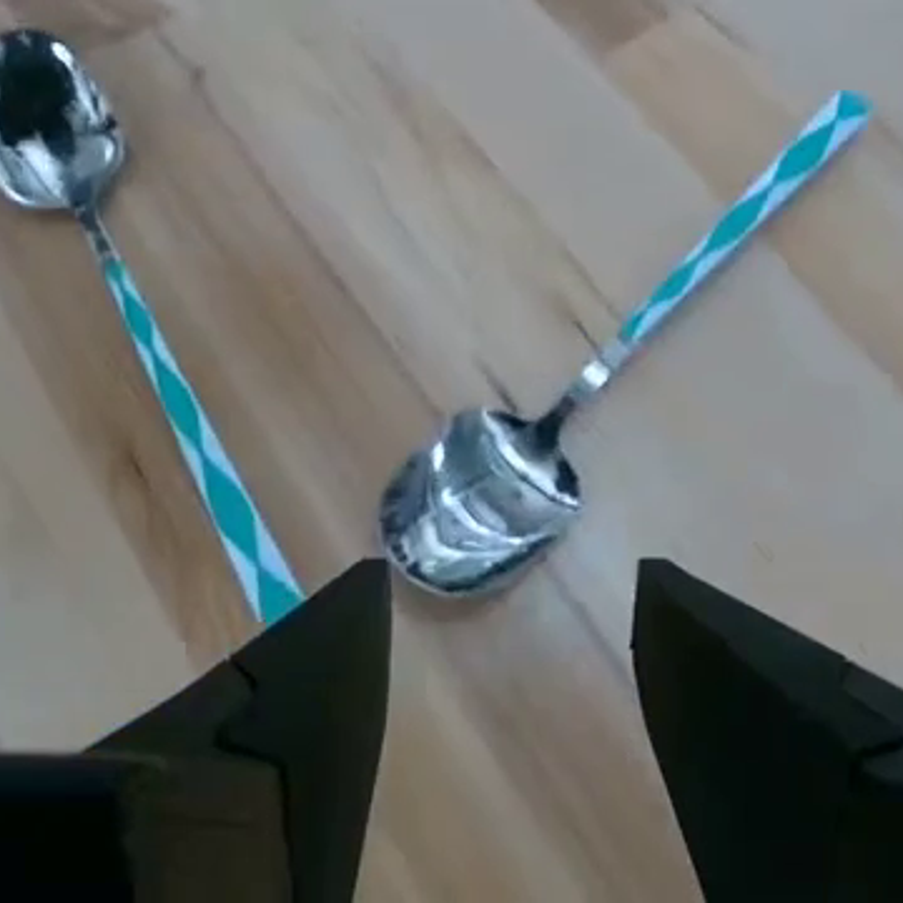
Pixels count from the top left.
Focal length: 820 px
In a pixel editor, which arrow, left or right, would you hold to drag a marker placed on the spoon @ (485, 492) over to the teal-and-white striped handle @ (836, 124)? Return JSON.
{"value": "right"}

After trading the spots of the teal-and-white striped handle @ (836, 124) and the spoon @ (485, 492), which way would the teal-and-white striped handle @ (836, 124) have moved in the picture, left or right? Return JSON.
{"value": "left"}

